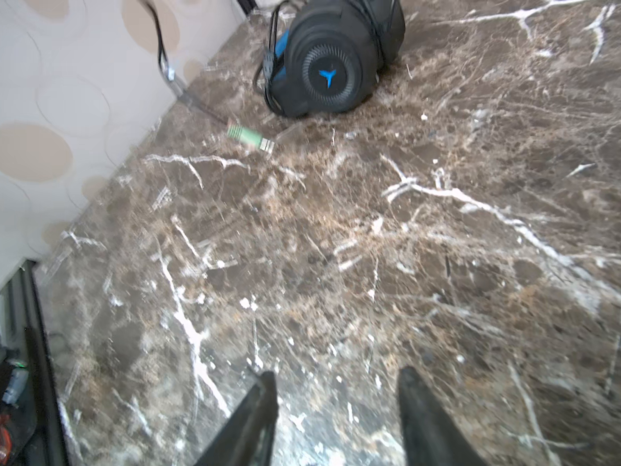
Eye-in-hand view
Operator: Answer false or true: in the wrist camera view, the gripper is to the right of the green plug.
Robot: true
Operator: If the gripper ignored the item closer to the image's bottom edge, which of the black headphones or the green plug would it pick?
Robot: the black headphones
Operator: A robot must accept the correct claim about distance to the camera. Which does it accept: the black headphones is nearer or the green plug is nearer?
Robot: the black headphones is nearer
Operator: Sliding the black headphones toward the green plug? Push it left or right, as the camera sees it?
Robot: left
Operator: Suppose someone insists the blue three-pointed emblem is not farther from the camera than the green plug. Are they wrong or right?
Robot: right
